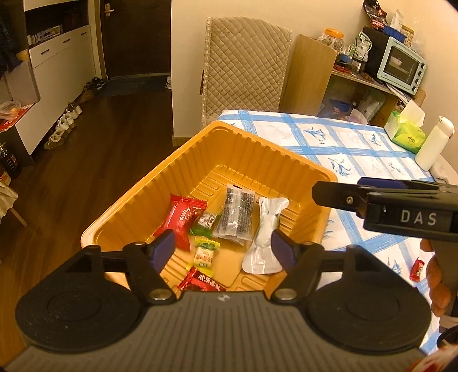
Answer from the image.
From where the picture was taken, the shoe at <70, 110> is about 168 cm away.
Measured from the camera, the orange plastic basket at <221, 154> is 35 cm away.
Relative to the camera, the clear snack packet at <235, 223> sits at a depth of 27 cm.
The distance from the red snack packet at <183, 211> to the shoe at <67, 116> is 210 cm.
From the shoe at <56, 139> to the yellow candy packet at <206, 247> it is 194 cm.
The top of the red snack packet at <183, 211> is 3 cm above the table.
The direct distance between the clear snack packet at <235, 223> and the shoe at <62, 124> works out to 203 cm.
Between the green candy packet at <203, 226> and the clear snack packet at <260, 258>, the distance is 8 cm.
